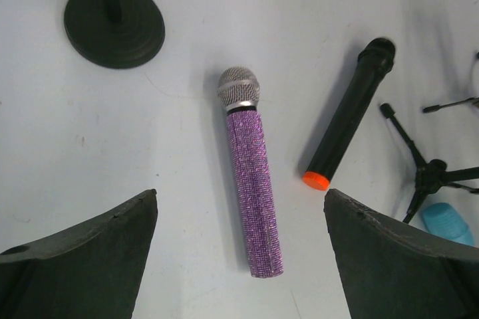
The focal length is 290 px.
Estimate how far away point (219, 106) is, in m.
0.36
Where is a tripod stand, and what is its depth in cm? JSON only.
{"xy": [434, 177], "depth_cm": 37.9}
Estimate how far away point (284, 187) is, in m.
0.36
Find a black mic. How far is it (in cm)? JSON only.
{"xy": [375, 60], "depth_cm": 39.1}
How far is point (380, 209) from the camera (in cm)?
39.3
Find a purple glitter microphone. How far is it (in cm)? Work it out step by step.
Location: (238, 86)
Edge pixels: (235, 67), (263, 277)
Size in the image = √((263 − 235)² + (277 − 67)²) = 212 px
Physical size ≈ 23.3 cm
Distance from the camera = focal length × physical size / size in the image = 290 × 23.3 / 212 = 31.9 cm
